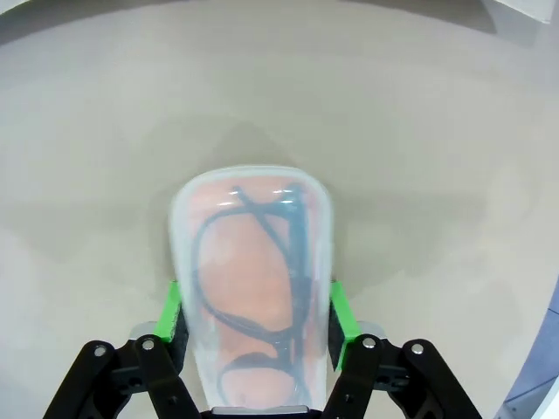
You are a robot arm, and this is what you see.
Distance of point column 72, row 52 from camera < 50 mm?
=> No
Camera distance of point column 287, row 392?
=> 133 mm
point column 93, row 37 or point column 496, row 331 nearer to camera
=> Point column 93, row 37
what is distance of point column 316, row 323 to the camera
=> 127 mm
At what distance from the camera does point column 323, row 303 appear?
=> 127 mm
Point column 84, row 185 — depth?
=> 130 mm
Distance of point column 323, row 303 relative to point column 316, row 323?
=> 9 mm
need distance point column 496, row 331 to point column 93, row 37
=> 295 mm
